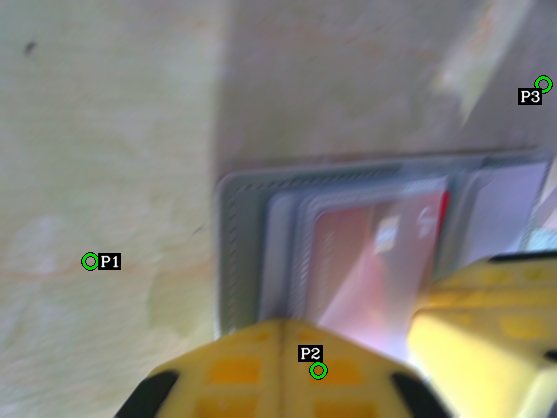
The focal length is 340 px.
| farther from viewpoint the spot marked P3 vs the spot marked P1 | the spot marked P3 |
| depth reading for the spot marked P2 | 66 mm |
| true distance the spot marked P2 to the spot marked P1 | 50 mm |
